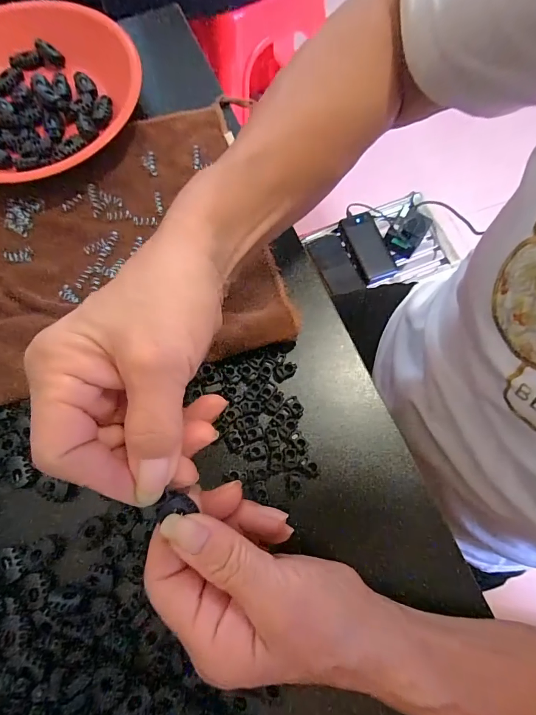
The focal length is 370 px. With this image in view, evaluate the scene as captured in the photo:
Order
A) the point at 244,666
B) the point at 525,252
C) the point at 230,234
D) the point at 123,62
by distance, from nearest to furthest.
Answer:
the point at 244,666 < the point at 230,234 < the point at 525,252 < the point at 123,62

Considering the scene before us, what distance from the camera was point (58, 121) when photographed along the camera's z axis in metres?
0.329

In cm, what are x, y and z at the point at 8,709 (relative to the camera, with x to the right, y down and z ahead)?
(-13.7, 18.7, 16.4)

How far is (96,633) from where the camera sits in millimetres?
196

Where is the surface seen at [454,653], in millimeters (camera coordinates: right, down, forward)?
(90, 146, 166)

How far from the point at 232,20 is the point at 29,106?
2.302 ft

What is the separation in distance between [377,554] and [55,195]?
379mm

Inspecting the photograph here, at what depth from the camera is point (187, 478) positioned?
0.520 ft

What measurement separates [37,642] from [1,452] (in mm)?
122

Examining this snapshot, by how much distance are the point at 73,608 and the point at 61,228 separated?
0.281 metres

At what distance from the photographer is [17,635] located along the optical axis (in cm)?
18.7

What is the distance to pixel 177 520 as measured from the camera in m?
0.148

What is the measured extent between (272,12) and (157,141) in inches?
29.75

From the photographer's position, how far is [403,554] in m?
0.249

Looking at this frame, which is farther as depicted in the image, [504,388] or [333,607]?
[504,388]

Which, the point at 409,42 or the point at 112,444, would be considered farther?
the point at 409,42

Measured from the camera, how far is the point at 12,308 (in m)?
0.275

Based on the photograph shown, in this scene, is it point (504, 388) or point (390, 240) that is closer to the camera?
point (504, 388)

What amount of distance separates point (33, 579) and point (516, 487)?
0.321 metres

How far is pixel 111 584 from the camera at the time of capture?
21.1 cm

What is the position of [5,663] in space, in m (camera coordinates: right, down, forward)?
(-0.147, 0.172, 0.176)

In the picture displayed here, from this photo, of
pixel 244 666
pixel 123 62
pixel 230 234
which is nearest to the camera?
pixel 244 666

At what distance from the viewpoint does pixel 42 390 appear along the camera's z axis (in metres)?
0.134
